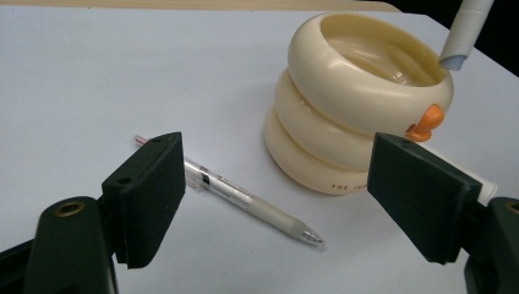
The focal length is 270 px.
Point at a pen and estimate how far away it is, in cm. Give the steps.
Location: (463, 33)
Opposite edges: (452, 26), (476, 37)
Apparent span = √((476 - 452)² + (37 - 26)²) = 26 px
True span ≈ 1.4 cm
Distance = focal length × true span / apparent span = 270 × 1.4 / 26 = 14.5 cm
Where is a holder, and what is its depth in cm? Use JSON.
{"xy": [343, 104], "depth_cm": 13.7}
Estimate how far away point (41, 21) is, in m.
0.254
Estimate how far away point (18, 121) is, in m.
0.181
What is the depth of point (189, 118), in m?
0.219
